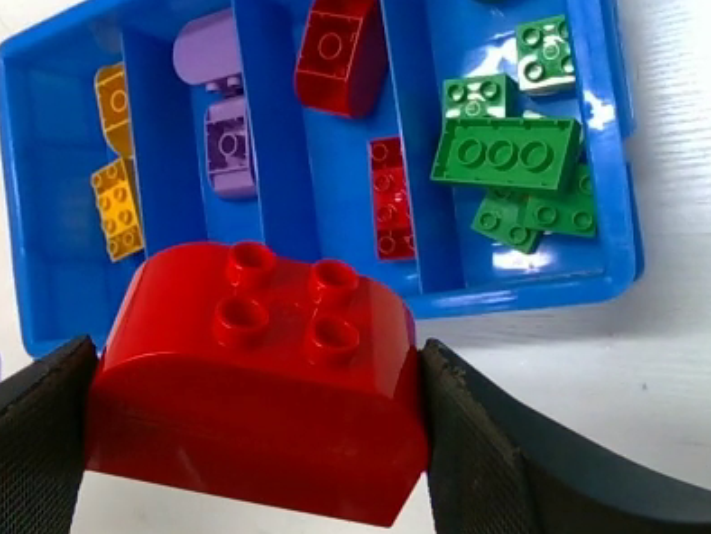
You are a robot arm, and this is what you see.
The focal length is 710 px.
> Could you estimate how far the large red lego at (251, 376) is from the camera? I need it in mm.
117 mm.
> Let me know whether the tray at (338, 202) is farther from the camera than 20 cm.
Yes.
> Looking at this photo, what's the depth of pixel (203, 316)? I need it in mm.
122 mm.
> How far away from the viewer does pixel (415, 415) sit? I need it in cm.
12.5 cm.
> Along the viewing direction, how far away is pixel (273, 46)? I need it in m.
0.394 m.
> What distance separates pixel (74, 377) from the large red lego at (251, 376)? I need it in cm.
3.7 cm.
